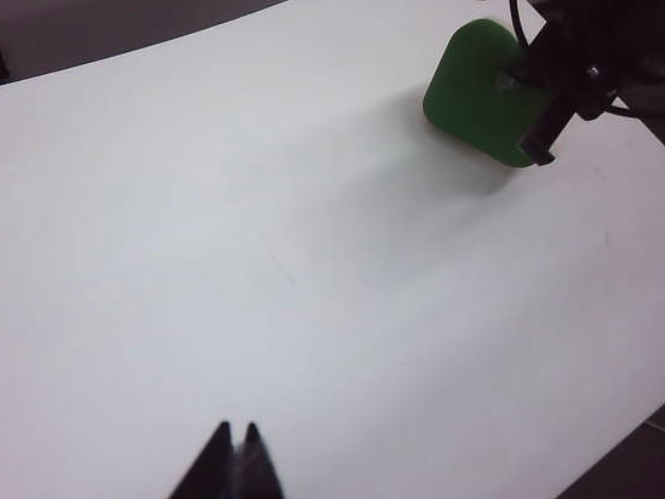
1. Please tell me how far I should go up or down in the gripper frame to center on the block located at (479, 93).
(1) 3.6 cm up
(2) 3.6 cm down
2
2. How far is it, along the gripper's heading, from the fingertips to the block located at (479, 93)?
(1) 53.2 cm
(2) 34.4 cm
2
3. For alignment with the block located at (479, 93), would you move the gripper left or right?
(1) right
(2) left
1
